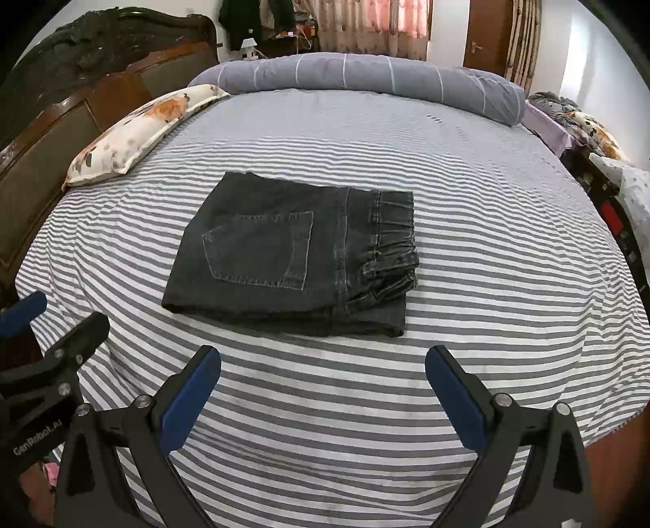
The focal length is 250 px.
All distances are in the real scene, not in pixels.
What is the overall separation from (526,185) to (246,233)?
0.648 metres

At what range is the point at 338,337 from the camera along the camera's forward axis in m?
0.255

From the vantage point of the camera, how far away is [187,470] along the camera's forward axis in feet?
0.528

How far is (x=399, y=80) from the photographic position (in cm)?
73.7

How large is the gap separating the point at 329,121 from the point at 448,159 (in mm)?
317

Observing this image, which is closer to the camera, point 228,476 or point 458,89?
point 228,476

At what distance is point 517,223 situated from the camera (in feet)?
1.167

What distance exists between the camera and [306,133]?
0.522 metres

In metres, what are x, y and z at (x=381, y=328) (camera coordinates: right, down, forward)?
(0.061, 0.056, 0.251)

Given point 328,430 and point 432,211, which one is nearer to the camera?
point 328,430

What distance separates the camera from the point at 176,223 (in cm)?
35.5

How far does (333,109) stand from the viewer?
637 mm

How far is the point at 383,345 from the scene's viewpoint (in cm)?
24.7

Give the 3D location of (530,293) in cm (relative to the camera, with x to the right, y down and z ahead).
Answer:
(30.6, 2.7, 27.4)

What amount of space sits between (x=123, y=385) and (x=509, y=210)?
66.8 centimetres

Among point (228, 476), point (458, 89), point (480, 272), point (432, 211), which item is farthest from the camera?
point (458, 89)

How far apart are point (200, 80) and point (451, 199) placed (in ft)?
3.830

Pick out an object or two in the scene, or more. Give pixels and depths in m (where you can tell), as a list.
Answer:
- gathered elastic waistband (392, 248)
- carved wooden headboard (81, 93)
- striped bedsheet (466, 325): 0.254 m
- pants (291, 252)
- floral pillow (134, 129): 0.450 m
- rolled grey quilt (365, 81): 0.765 m
